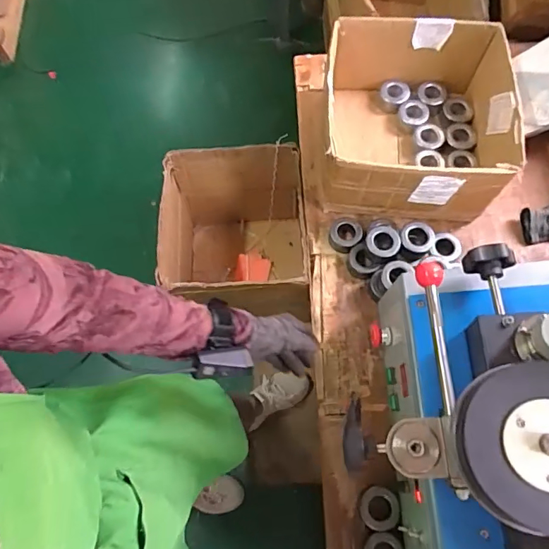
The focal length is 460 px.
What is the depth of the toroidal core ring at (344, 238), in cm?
88.9
